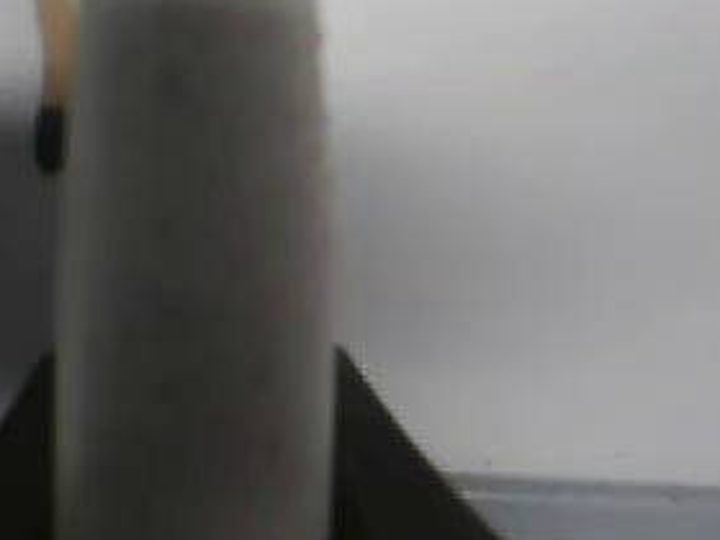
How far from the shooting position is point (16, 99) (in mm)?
124

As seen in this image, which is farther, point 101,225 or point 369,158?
point 369,158

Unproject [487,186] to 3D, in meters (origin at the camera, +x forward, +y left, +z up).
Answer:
(0.132, -0.013, 0.009)

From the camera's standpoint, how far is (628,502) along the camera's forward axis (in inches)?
5.63

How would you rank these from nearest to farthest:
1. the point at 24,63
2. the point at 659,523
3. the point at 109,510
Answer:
the point at 109,510 < the point at 24,63 < the point at 659,523

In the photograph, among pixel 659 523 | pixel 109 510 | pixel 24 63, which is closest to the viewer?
pixel 109 510

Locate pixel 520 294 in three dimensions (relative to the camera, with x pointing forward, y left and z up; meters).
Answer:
(0.135, -0.017, -0.002)

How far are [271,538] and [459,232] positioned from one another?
52 millimetres

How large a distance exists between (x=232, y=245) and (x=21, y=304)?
49mm

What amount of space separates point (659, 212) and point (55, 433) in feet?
0.225

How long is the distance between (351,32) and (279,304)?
4.5 cm

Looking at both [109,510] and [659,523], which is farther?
[659,523]

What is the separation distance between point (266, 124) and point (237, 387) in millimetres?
19

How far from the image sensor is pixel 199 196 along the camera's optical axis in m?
0.088

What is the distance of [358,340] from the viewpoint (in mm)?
135

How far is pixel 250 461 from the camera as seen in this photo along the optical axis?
0.289 ft

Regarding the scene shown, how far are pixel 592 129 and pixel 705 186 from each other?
1.3cm

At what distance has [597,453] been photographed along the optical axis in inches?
5.55

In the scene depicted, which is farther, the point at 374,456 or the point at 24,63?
the point at 24,63

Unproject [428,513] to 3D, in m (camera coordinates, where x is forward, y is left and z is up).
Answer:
(0.091, -0.005, -0.017)

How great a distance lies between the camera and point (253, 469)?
3.48 inches

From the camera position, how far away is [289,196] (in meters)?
0.093

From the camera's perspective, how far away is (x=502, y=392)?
0.453 feet
